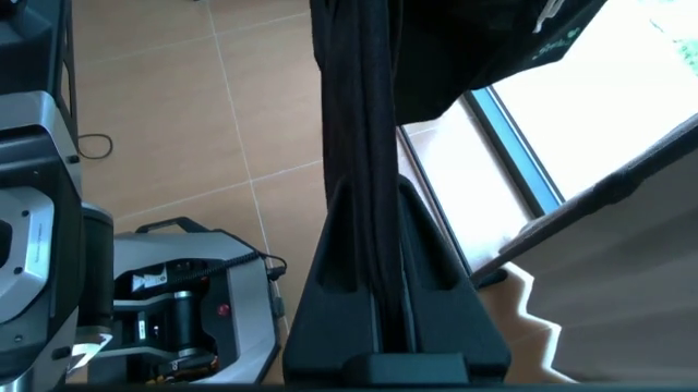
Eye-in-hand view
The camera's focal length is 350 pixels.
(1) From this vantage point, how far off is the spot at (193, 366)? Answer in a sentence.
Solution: The range from the camera to the spot at (193, 366) is 3 feet.
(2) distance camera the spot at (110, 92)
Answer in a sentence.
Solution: The z-distance from the camera to the spot at (110, 92) is 5 feet.
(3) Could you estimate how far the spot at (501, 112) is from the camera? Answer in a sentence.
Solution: From the lens, the spot at (501, 112) is about 5 feet away.
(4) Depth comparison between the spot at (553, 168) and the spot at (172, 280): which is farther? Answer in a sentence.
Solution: For the spot at (553, 168) versus the spot at (172, 280), the deeper object is the spot at (553, 168).
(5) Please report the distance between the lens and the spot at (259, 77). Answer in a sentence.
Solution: Relative to the camera, the spot at (259, 77) sits at a depth of 5 feet.
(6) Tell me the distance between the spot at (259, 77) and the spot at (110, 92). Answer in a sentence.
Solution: The 3D distance between the spot at (259, 77) and the spot at (110, 92) comes to 2 feet.
